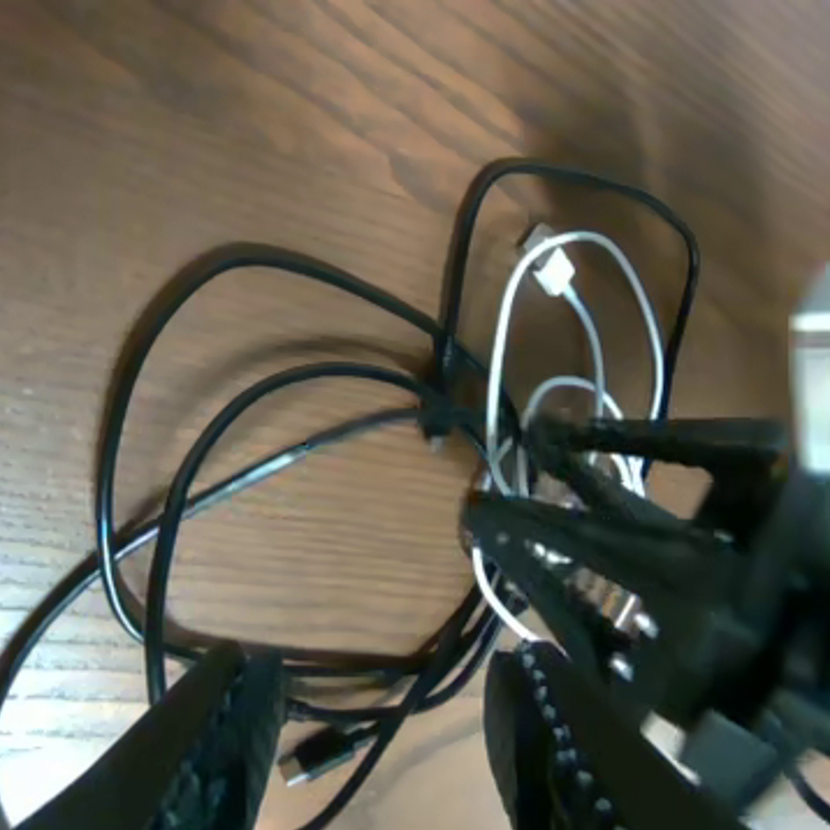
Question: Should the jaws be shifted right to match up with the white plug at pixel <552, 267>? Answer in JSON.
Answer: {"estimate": true}

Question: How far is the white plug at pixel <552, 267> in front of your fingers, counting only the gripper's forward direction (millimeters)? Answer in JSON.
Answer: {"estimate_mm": 214}

